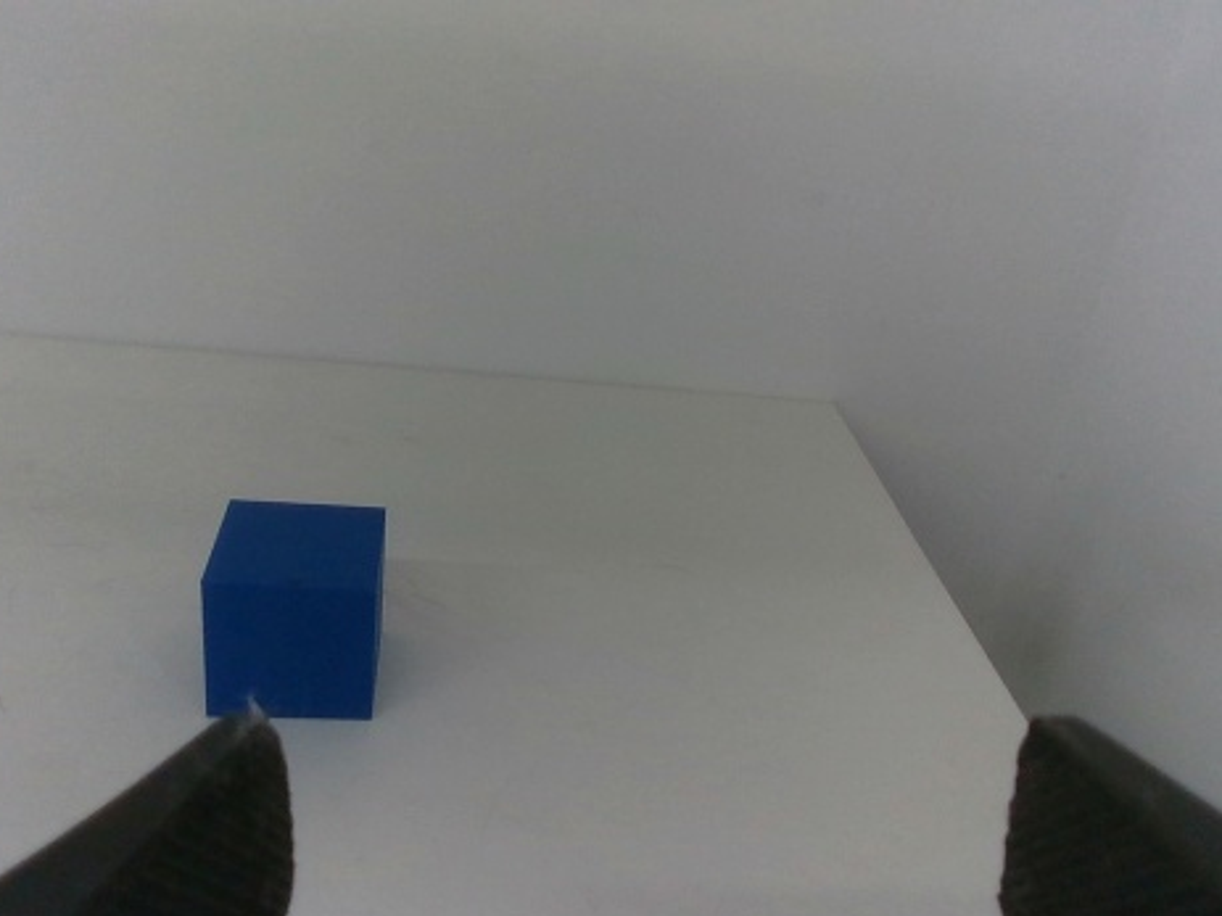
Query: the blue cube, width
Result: 5.3 centimeters
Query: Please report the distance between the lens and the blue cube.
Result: 36.2 centimeters
